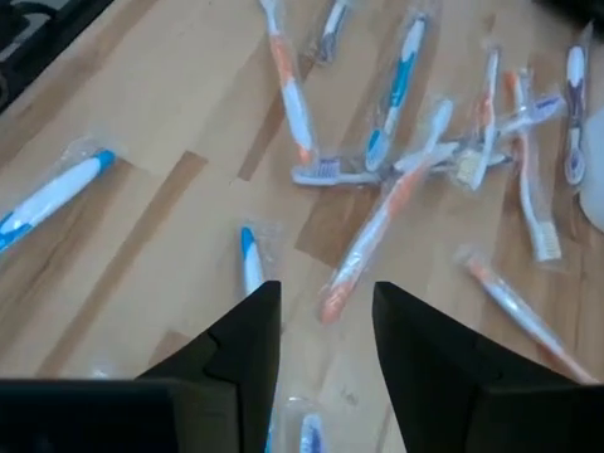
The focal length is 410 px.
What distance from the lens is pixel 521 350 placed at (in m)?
0.27

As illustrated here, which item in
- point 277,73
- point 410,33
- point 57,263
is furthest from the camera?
point 410,33

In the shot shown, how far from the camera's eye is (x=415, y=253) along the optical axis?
276 mm

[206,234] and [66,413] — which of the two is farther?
[206,234]

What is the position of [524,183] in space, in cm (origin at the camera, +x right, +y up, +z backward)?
(17.4, 3.4, -32.5)

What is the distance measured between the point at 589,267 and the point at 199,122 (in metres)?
0.31

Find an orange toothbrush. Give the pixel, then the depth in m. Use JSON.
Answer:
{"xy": [371, 246], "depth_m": 0.256}

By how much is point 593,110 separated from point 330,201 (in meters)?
0.31

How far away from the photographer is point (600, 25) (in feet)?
1.46

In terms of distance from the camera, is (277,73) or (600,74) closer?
(277,73)

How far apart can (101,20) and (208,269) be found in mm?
187

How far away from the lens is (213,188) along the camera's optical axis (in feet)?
0.82

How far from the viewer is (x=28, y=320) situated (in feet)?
0.63

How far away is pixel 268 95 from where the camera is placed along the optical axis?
0.29 metres

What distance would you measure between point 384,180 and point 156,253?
152mm

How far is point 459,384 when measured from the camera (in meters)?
0.06

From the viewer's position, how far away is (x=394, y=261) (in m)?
0.27

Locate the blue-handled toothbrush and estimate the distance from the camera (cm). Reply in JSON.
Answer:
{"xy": [253, 267], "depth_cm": 22.9}

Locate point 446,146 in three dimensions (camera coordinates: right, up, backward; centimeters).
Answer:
(10.4, 5.8, -29.8)
